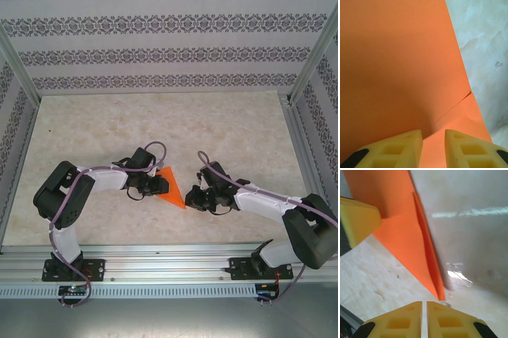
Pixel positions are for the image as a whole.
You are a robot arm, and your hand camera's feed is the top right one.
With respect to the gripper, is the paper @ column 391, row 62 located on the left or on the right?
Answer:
left
